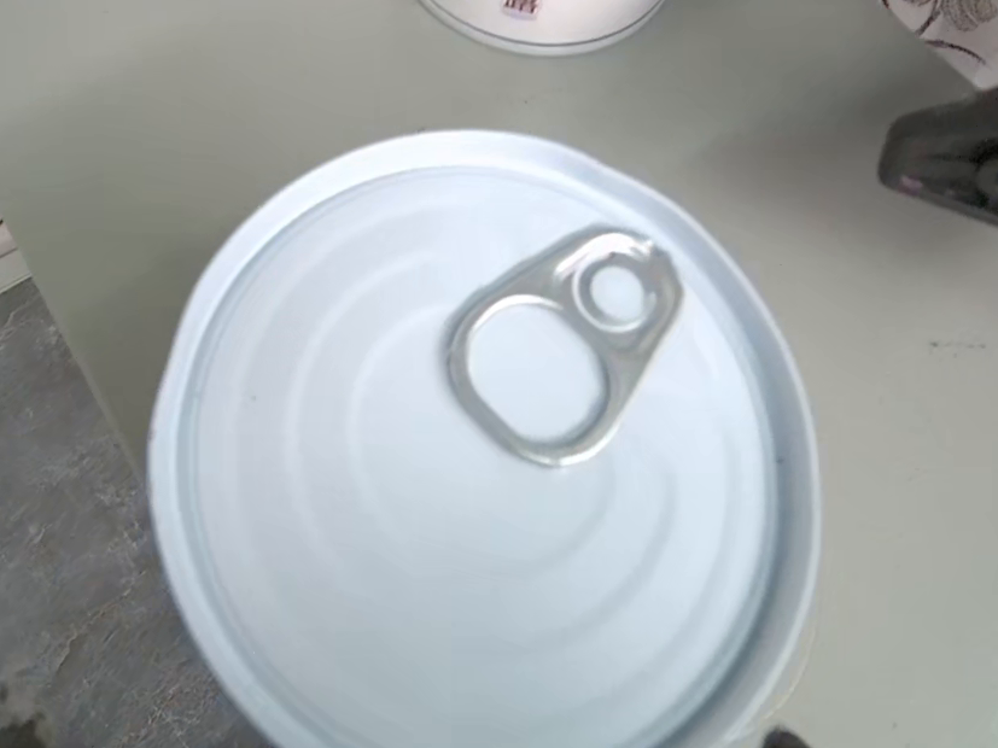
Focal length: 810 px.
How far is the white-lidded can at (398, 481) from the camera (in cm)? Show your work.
Physical size ≈ 11.4 cm
Endpoints: (149, 481), (816, 481)
Apparent size = 816 - 149 = 667 px
Distance from the camera = focal length · physical size / apparent size = 810 · 11.4 / 667 = 13.8 cm
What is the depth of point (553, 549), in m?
0.135
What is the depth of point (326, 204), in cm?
15.1
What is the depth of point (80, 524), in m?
0.487
